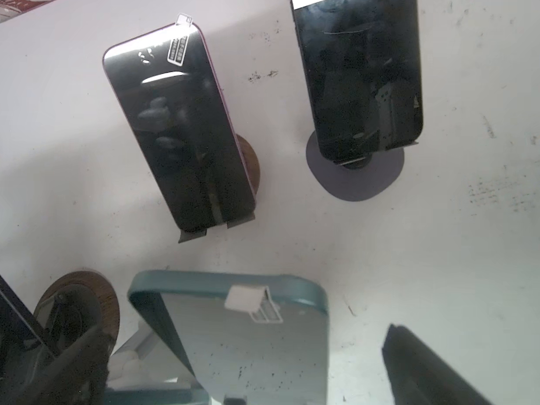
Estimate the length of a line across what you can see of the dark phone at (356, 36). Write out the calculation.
Physical size ≈ 7.2 cm
Edges: (298, 39), (417, 33)
Size in the image = √((417 − 298)² + (39 − 33)²) = 119 px
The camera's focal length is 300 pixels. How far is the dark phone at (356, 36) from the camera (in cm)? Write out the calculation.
Depth = focal length × physical size / size in the image = 300 × 7.2 / 119 = 18.2 cm
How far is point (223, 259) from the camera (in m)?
0.27
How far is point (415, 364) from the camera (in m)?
0.08
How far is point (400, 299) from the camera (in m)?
0.23
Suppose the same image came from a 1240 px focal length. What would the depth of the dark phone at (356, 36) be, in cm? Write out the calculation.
Depth = focal length × physical size / size in the image = 1240 × 7.2 / 119 = 75.0 cm
